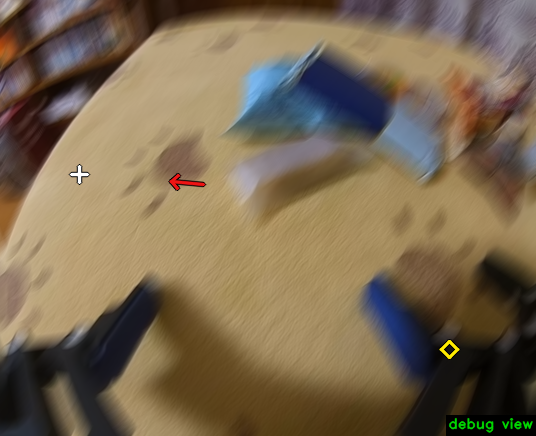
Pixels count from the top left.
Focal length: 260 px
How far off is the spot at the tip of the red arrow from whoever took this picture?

151 millimetres

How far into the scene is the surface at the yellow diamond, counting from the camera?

57 millimetres

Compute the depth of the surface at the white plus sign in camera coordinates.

158 millimetres

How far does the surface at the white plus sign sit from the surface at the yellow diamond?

240 millimetres

